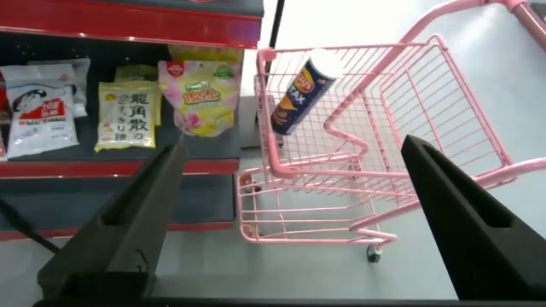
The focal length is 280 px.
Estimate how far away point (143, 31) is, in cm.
32.6
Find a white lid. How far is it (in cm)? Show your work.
Location: (325, 60)
Edges: (312, 49), (339, 76)
Apparent size = sqrt((339 - 312)^2 + (76 - 49)^2) = 38 px
Real size ≈ 6.6 cm
Distance = focal length * real size / apparent size = 280 * 6.6 / 38 = 48.6 cm
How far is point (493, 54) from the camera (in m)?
2.132
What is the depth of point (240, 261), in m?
1.075
